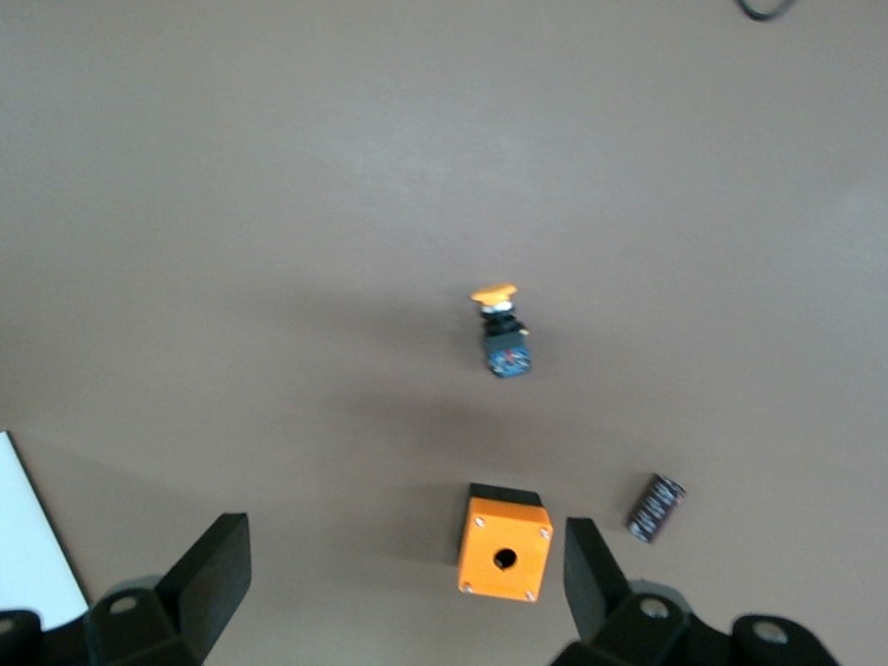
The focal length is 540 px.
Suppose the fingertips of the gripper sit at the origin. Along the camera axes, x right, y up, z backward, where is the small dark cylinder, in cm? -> 21.1, -10.5, -34.6
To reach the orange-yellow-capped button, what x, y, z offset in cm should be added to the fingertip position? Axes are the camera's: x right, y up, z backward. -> 6.1, -12.0, -30.9
